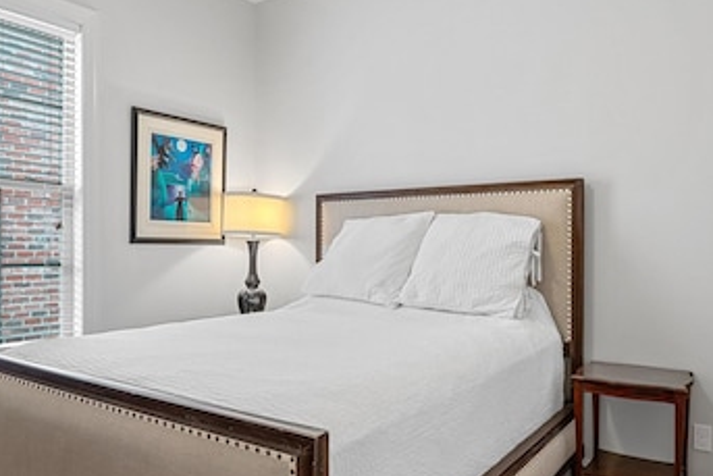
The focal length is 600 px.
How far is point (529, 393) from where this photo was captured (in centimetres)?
242

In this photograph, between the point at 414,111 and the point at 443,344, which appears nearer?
the point at 443,344

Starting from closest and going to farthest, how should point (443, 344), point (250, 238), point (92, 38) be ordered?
point (443, 344)
point (92, 38)
point (250, 238)

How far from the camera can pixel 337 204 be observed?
387 centimetres

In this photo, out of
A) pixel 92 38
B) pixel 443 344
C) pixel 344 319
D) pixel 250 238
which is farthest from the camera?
pixel 250 238

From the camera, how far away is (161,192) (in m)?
3.71

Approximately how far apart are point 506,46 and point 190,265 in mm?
2324

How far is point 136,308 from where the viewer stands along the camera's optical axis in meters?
3.56

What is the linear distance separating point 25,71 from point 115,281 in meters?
1.21

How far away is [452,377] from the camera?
1.87m

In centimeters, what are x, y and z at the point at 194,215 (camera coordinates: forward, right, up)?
(394, -107, 15)

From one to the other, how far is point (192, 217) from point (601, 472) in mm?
2756

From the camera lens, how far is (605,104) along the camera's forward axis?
296cm

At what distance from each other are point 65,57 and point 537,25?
253cm

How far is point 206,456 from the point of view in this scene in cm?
129

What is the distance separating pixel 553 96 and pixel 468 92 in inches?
19.2

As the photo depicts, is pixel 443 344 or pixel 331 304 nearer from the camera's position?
pixel 443 344

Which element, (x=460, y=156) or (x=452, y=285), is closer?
(x=452, y=285)

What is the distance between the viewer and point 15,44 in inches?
120

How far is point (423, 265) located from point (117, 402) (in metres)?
1.83

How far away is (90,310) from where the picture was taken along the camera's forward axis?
330 cm

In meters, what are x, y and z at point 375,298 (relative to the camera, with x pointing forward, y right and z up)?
(3.10, 0.09, -0.31)

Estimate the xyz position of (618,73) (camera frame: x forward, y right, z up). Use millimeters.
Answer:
(2936, 1247, 782)
